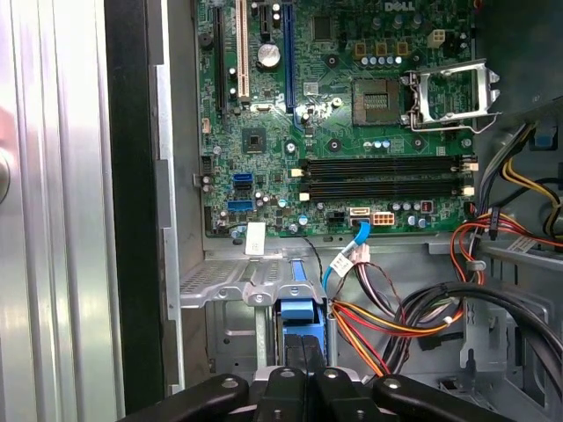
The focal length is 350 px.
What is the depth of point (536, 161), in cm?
31.9
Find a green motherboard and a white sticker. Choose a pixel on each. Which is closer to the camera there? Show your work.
Green motherboard: pixel (303, 97), depth ≈ 31.0 cm
White sticker: pixel (255, 229), depth ≈ 25.7 cm
Compare the depths: 25.7 < 31.0
Answer: white sticker
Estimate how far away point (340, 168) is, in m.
0.31
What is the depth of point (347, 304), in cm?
27.7
